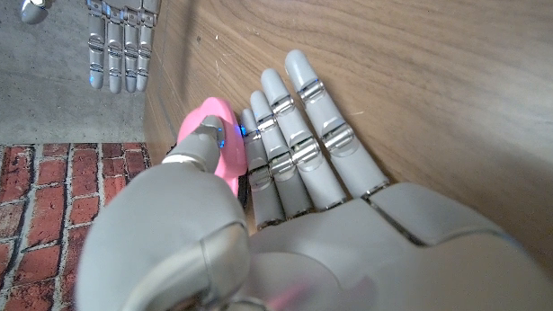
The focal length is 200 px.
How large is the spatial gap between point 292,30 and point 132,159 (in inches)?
31.14

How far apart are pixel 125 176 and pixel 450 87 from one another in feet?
2.74

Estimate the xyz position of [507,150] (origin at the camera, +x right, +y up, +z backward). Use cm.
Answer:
(10.2, 0.2, -8.9)

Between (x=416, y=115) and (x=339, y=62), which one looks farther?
(x=339, y=62)

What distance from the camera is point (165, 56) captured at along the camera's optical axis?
0.55 m

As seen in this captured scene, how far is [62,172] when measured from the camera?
0.61 metres

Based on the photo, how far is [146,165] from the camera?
74.3cm

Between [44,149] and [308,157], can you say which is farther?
[44,149]

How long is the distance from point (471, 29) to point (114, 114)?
1.02 meters

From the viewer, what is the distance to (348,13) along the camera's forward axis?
147mm

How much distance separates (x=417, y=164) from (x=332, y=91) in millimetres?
76

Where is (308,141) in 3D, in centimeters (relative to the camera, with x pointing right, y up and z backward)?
(1.8, 0.7, -11.3)

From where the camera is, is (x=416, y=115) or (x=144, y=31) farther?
(x=144, y=31)

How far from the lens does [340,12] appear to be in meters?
0.15

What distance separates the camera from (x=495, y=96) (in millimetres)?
92

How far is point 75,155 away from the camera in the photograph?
0.66 meters

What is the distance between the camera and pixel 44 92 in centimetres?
65.4

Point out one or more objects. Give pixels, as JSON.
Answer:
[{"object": "pink press", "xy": [224, 158]}]
